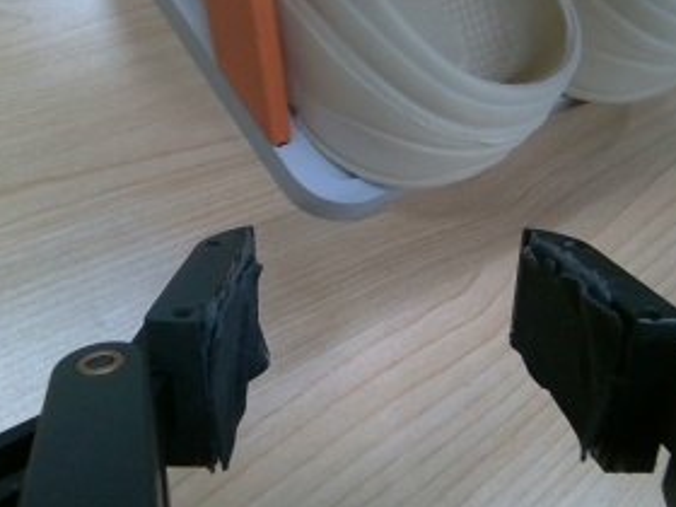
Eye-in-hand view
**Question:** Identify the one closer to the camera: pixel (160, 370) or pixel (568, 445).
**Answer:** pixel (160, 370)

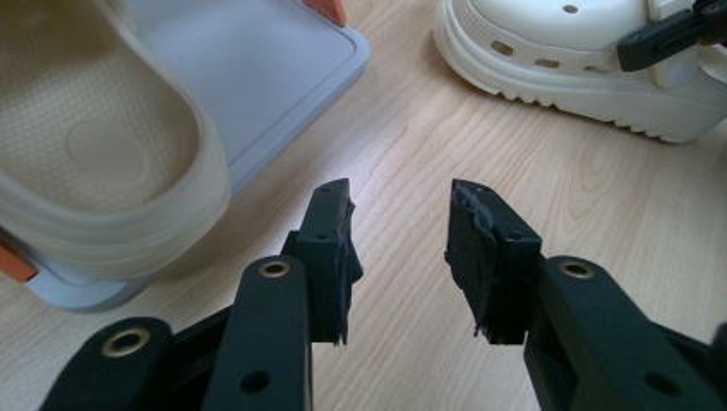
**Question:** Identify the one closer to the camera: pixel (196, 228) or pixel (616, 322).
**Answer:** pixel (616, 322)

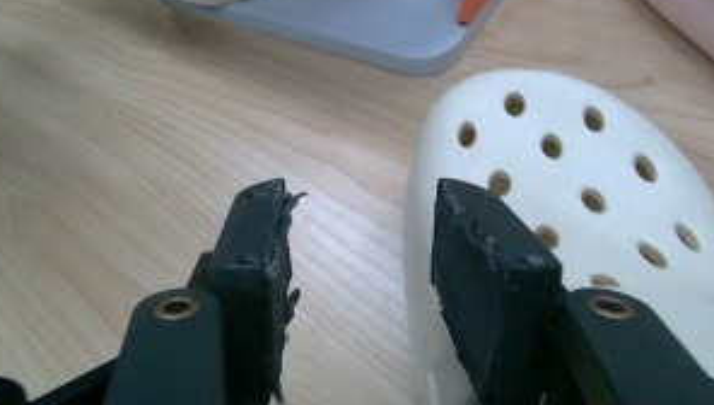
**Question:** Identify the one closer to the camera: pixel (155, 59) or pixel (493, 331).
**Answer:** pixel (493, 331)

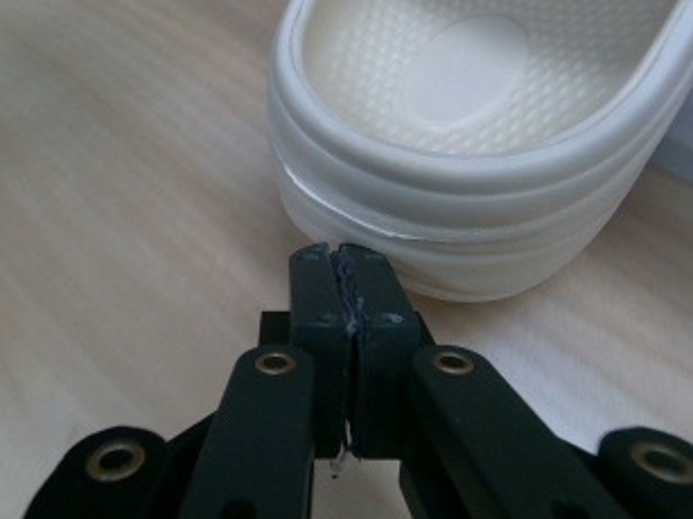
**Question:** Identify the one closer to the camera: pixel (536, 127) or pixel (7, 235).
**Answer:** pixel (536, 127)

